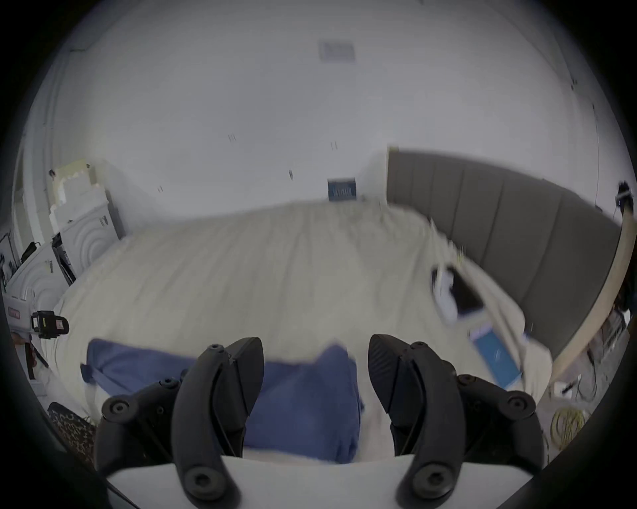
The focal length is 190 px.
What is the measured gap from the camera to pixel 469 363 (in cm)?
22.4

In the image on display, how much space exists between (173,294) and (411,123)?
1.482 meters

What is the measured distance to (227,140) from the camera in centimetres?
91.7

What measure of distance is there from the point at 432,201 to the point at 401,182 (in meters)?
0.289

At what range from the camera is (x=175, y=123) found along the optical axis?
30.97 inches

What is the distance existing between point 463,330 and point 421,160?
0.657 meters

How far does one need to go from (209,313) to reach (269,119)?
1054 millimetres

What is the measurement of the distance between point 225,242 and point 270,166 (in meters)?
0.600

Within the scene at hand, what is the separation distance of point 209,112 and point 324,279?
3.949 feet

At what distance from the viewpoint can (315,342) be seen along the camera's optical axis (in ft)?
1.045

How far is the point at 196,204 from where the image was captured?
3.564 ft

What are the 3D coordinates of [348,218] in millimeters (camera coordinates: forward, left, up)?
(774, -126, 155)

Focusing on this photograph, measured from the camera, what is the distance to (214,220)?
96.3 cm

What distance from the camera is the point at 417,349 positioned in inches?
3.06

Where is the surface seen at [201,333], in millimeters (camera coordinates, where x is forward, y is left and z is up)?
(330, 251, -167)

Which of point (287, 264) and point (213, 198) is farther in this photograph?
point (213, 198)

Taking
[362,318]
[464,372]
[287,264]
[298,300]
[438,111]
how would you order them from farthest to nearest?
[438,111] > [287,264] > [298,300] > [362,318] > [464,372]

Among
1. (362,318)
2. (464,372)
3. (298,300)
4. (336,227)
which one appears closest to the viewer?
(464,372)

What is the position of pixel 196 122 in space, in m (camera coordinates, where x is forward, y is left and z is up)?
(0.818, 0.762, 0.831)

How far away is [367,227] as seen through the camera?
2.243 feet

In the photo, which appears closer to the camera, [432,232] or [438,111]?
[432,232]

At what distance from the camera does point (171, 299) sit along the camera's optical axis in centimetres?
40.7

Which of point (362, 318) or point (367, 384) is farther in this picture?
point (362, 318)
